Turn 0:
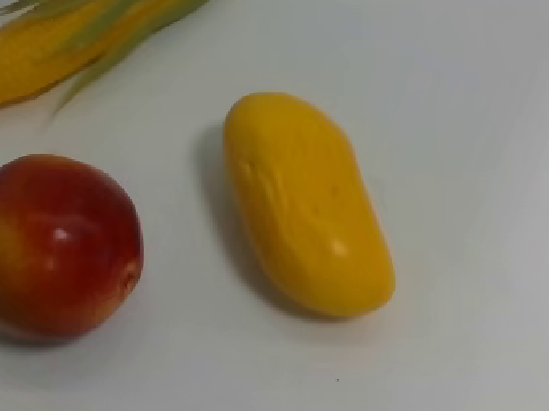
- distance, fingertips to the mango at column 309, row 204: 12.0 inches.
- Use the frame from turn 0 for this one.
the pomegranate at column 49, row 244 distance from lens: 15.0 inches.
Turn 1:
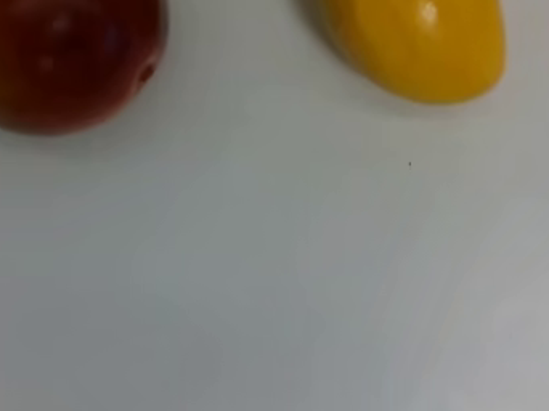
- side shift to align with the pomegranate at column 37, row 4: Left: 2.6 inches.
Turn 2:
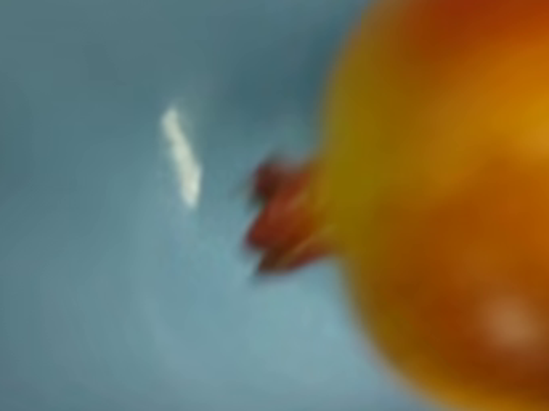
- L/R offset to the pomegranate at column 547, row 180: Right: 1.4 inches.
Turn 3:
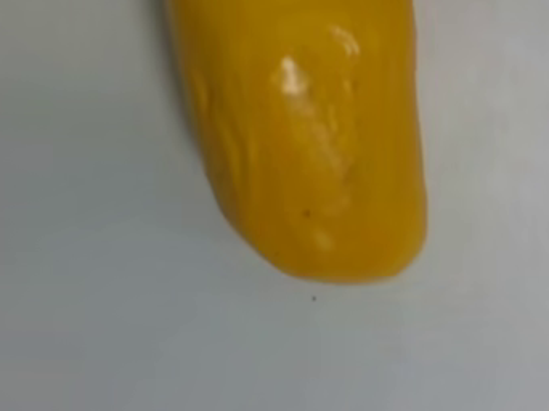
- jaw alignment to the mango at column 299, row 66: Right: 0.2 inches, up: 0.3 inches.
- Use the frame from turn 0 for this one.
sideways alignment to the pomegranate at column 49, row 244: Left: 3.3 inches.
